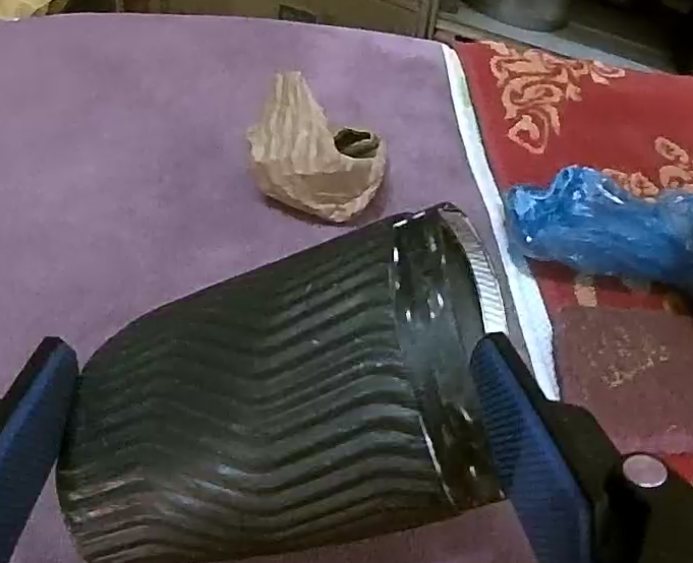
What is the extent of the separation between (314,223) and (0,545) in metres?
0.186

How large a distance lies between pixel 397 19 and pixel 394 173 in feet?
1.282

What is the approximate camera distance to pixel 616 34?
0.825 metres

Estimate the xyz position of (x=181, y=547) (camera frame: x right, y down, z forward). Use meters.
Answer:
(-0.027, 0.047, 0.099)

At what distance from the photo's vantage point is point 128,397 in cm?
10.3

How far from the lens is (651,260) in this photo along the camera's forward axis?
0.229m

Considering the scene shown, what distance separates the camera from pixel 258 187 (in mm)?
252

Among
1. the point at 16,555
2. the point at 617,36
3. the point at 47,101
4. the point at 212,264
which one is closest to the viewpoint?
the point at 16,555

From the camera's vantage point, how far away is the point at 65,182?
0.237 metres

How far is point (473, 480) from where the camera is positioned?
0.331 ft

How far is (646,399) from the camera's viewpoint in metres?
0.190

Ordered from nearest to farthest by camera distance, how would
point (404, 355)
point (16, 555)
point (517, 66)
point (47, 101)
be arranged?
point (404, 355)
point (16, 555)
point (47, 101)
point (517, 66)

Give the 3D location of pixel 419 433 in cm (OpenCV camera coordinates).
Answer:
(1.1, 2.3, 9.3)

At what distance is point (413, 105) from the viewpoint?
31.0 cm

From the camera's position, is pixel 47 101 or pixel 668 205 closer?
pixel 668 205

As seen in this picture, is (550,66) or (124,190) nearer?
(124,190)

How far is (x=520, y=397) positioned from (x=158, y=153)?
8.26 inches

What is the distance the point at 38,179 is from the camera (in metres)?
0.235

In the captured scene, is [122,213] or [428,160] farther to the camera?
[428,160]

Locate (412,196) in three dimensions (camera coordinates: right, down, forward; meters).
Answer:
(0.028, -0.035, 0.264)

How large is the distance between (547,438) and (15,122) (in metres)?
0.269

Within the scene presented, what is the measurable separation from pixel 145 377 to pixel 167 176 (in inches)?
6.36
